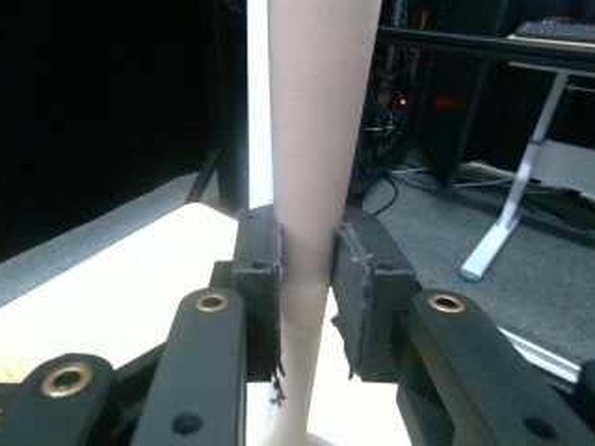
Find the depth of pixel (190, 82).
about 1.57 m
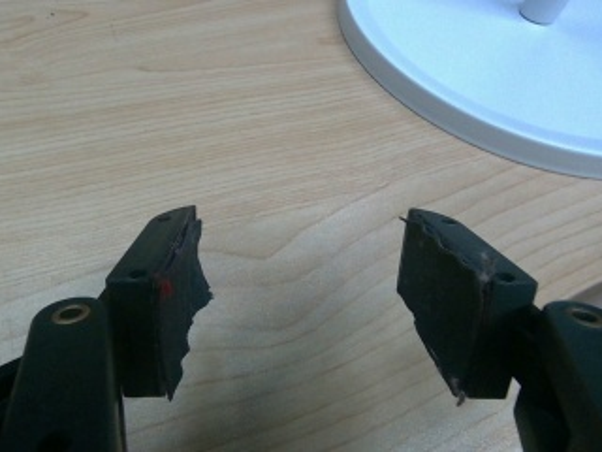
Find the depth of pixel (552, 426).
about 0.07 m
